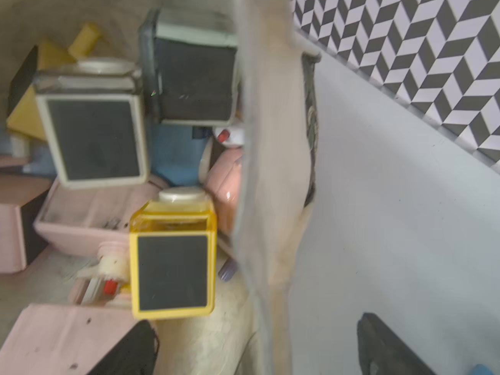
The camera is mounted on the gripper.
If you extend the line from the yellow sharpener seen at (173, 264) through the pink sharpener seen at (59, 345) beyond the pink sharpener seen at (59, 345), does it keep heading left or right horizontally?
Answer: left
Seen from the camera, which direction should I sweep my arm to get from the pink sharpener seen at (59, 345) over to the yellow sharpener seen at (173, 264): left or right?
Answer: right
